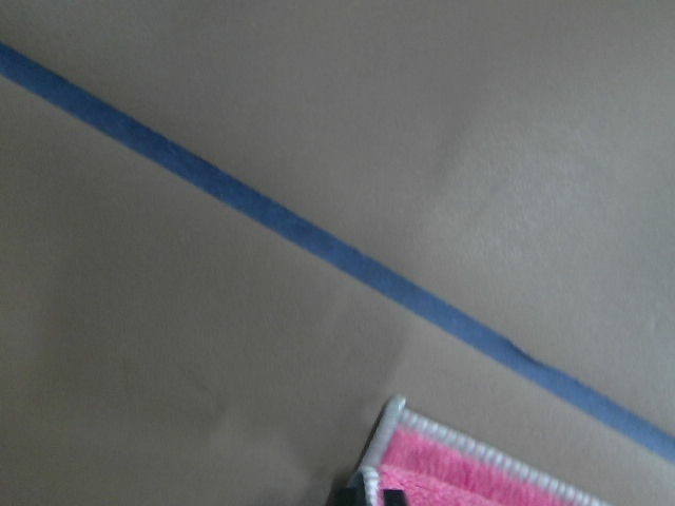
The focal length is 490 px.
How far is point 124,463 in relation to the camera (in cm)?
16.8

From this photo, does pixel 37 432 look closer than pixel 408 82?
Yes

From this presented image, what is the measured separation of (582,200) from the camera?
0.701 feet

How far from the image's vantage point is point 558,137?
21.5 cm

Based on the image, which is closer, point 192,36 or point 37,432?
point 37,432

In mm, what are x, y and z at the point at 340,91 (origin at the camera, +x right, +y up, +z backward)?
(1, 66, -196)

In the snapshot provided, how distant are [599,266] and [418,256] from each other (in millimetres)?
83

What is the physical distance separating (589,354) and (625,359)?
1.8 centimetres

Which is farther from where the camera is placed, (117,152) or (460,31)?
(460,31)

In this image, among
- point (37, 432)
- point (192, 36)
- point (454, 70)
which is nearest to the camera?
point (37, 432)

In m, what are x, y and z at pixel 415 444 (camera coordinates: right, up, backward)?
(0.029, -0.071, -0.185)

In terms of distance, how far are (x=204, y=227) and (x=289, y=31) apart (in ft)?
0.28

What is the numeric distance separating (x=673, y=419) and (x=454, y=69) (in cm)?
17.8

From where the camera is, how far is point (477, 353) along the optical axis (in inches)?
7.72

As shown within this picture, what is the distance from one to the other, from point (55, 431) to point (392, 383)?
119 mm

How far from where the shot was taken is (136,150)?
178 mm

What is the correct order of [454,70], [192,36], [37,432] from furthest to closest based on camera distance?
[454,70] > [192,36] > [37,432]

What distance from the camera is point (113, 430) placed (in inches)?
6.60

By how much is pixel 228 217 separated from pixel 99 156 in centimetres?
5.0

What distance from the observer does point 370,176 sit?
195 millimetres

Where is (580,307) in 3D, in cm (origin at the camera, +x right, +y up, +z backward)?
(10.3, -2.2, -20.8)

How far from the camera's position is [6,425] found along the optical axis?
162mm

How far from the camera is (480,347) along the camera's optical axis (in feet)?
0.65
